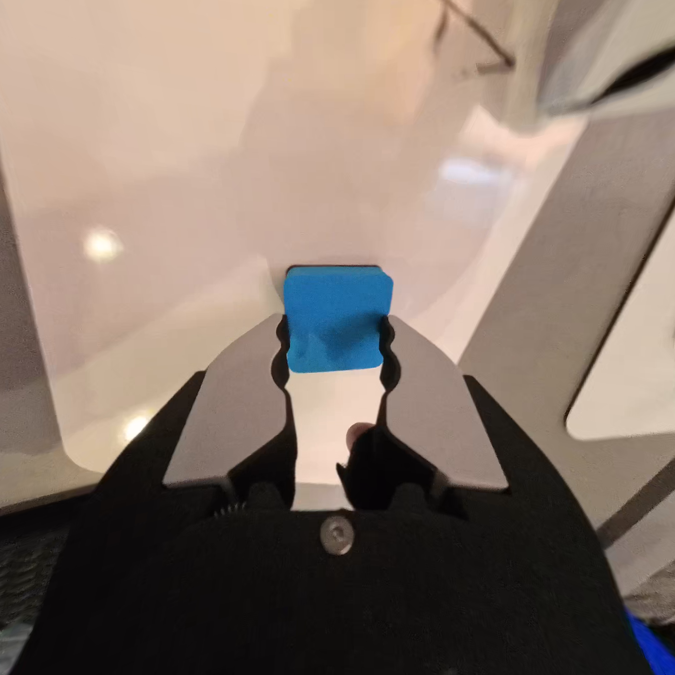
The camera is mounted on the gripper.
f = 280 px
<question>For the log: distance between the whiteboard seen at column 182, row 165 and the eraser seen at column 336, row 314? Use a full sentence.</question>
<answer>The actual distance between the whiteboard seen at column 182, row 165 and the eraser seen at column 336, row 314 is close to 8.9 centimetres.</answer>
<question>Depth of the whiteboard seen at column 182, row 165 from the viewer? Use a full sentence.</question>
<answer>The whiteboard seen at column 182, row 165 sits 11.7 centimetres from the camera.</answer>
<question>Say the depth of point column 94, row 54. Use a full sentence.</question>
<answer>Point column 94, row 54 lies at roughly 9.9 centimetres from the camera.</answer>
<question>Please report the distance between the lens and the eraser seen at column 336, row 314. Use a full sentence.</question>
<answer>From the look of it, the eraser seen at column 336, row 314 is 13.3 centimetres from the camera.</answer>
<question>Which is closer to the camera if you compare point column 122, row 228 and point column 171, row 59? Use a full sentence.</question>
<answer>Point column 122, row 228 and point column 171, row 59 differ in depth, and the closer of them is point column 171, row 59.</answer>
